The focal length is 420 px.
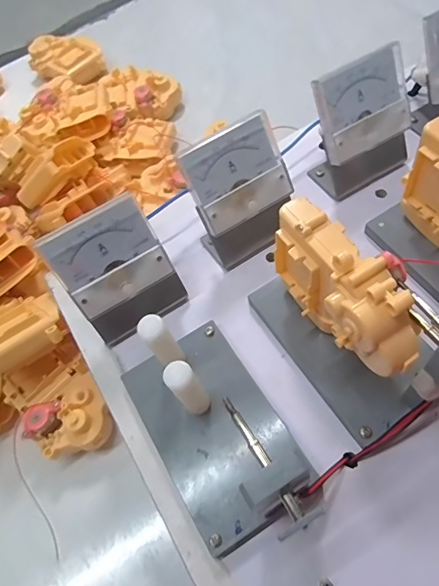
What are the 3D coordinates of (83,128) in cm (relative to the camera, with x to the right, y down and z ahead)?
(-13.9, -16.8, 45.5)

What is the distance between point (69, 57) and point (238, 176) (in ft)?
1.325

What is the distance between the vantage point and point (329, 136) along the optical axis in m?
0.292

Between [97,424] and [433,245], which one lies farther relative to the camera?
[97,424]

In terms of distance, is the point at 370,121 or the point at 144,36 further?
the point at 144,36

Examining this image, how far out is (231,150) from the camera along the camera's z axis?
0.900 ft

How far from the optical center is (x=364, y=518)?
0.215m

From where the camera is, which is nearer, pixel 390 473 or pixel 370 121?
pixel 390 473

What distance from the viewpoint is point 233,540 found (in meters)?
0.209

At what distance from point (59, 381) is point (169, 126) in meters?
0.299

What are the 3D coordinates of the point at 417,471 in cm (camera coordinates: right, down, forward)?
(11.0, 9.8, 22.2)

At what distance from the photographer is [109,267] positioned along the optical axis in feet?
0.876

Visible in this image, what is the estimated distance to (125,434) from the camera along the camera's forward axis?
0.846 ft

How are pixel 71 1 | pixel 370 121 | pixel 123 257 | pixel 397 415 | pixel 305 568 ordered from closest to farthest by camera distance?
pixel 305 568
pixel 397 415
pixel 123 257
pixel 370 121
pixel 71 1

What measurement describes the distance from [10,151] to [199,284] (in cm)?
24.5

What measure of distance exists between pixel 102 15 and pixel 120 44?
0.086 meters

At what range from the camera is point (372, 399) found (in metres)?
0.238

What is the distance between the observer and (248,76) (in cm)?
54.8

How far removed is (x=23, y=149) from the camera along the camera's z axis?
16.46 inches

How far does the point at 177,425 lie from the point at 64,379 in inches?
5.03

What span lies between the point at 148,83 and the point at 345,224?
316mm

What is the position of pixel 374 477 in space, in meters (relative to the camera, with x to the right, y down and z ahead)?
(0.086, 0.102, 0.223)

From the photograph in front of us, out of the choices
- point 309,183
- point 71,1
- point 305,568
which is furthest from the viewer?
point 71,1
